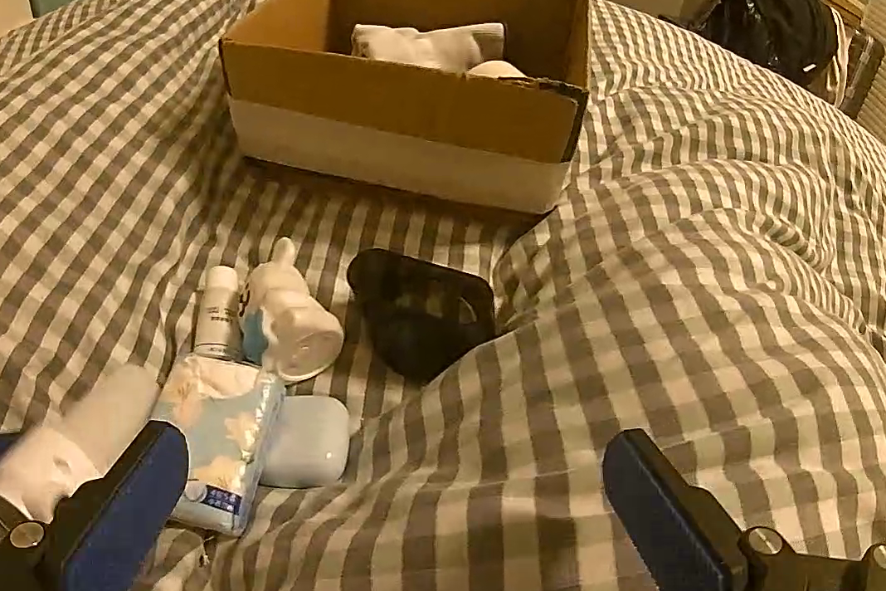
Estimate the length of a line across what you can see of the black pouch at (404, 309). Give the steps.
Real span: about 6.0 cm
Edge pixels: (366, 336), (461, 271)
Span in the image = sqrt((461 - 366)^2 + (336 - 271)^2) = 115 px
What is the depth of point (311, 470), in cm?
21.1
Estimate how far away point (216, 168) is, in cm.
34.5
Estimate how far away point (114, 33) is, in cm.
32.9
